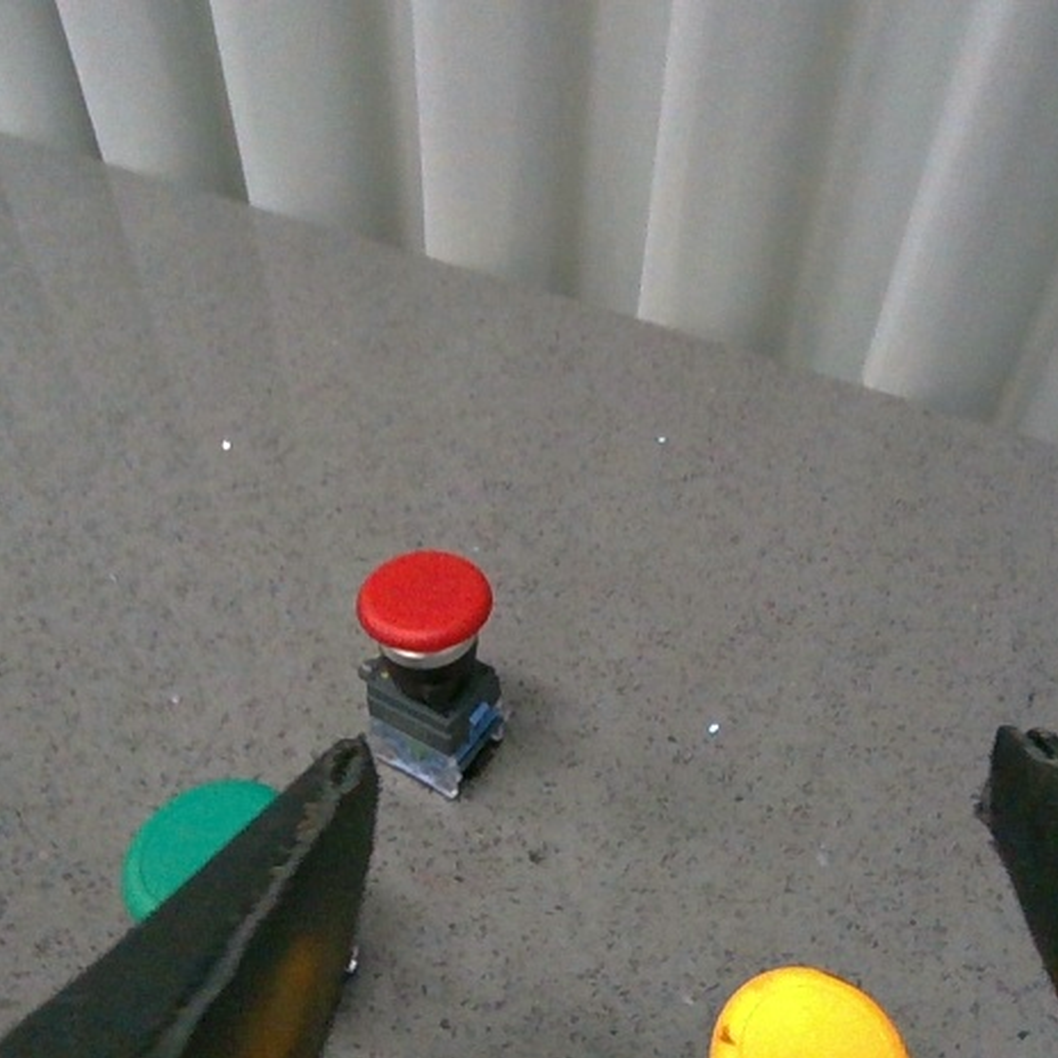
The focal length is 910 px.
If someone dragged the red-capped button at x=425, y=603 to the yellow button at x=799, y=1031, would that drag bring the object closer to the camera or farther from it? Closer.
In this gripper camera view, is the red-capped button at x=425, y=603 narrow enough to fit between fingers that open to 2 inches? Yes.
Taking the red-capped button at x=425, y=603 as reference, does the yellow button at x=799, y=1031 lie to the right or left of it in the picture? Right.
